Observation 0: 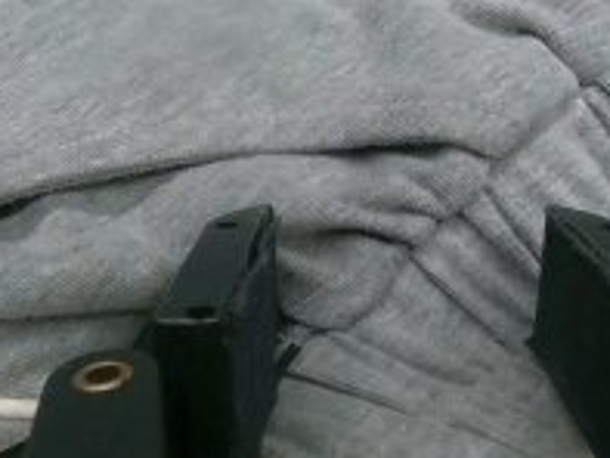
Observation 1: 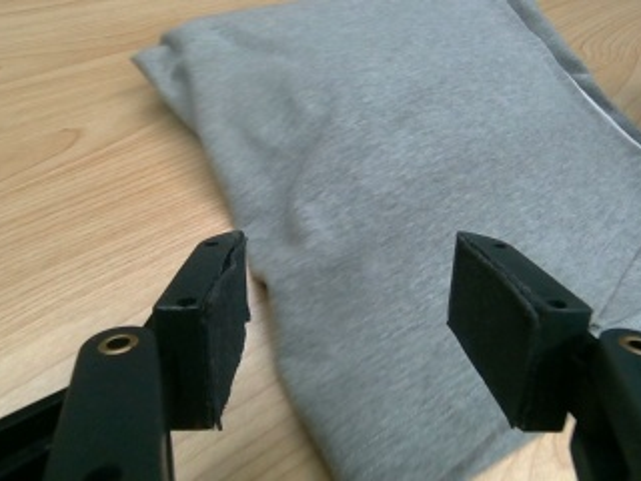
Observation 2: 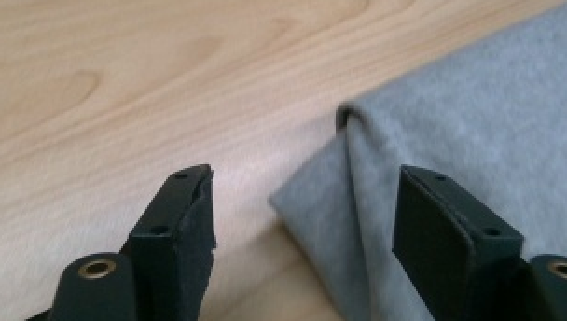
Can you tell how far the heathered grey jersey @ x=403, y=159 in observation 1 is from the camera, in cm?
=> About 17.2 cm
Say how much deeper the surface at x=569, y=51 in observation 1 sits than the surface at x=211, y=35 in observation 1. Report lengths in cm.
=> About 6.0 cm
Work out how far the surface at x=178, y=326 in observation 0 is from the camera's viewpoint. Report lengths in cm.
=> About 7.0 cm
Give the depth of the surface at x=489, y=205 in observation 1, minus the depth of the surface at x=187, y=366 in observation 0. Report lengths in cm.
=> 11.8 cm
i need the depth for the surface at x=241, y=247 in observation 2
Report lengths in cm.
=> About 13.0 cm
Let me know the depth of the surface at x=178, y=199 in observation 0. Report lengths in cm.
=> About 10.7 cm
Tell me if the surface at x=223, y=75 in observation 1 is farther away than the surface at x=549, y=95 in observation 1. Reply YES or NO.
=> NO
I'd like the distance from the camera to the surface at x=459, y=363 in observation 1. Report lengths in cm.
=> About 15.4 cm
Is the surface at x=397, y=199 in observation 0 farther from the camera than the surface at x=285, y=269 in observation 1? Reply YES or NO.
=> NO
